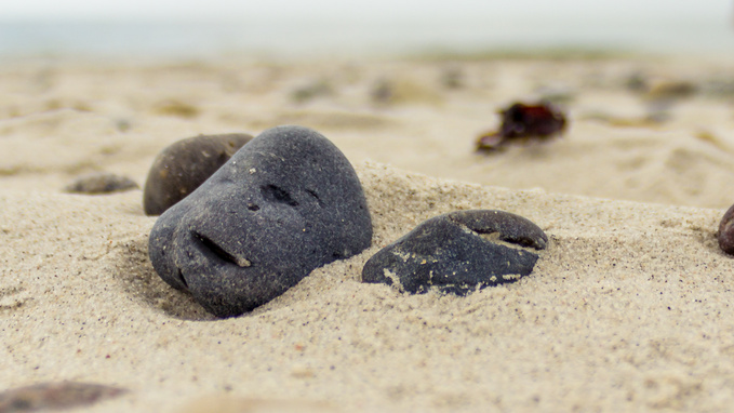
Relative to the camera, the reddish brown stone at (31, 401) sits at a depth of 10 in.
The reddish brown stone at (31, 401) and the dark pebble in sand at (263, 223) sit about 4 in from each other.
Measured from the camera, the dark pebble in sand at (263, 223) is 13 in away.
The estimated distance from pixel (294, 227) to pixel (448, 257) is 2 in.
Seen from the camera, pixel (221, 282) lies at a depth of 12 in.
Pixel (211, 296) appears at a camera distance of 12 in.
